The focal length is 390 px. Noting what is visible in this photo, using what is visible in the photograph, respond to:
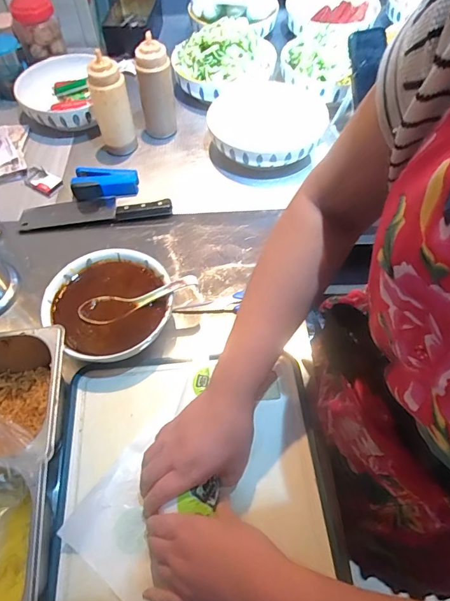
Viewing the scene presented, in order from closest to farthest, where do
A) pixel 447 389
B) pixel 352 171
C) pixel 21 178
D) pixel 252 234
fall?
pixel 447 389 < pixel 352 171 < pixel 252 234 < pixel 21 178

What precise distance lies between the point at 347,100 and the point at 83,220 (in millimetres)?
563

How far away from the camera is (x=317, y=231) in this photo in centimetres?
37.4

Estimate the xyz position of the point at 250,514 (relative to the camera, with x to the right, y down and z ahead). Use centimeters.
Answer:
(2.7, 23.6, 42.5)

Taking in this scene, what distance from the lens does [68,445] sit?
18.18 inches

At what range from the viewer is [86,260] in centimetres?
56.7

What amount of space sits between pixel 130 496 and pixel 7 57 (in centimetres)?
91.4

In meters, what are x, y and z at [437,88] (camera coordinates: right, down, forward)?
(0.116, -0.116, 0.225)

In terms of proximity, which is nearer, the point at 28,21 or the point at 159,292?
the point at 159,292

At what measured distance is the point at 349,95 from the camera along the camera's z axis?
79.2 cm

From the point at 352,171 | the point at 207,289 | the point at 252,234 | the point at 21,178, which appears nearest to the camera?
the point at 352,171

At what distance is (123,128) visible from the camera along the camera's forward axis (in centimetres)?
78.9

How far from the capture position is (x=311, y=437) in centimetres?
47.5

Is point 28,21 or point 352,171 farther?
point 28,21

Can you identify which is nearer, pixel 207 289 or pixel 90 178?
pixel 207 289

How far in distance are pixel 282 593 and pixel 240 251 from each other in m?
0.473

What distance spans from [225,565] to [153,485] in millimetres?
109

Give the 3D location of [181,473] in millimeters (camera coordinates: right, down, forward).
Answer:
(-44, 170, 374)

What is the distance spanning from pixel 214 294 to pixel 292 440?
0.242 m

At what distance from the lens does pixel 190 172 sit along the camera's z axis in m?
0.812

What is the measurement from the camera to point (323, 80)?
85.1 cm

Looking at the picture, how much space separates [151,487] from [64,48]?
99.7 cm

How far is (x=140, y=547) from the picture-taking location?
40.7 centimetres
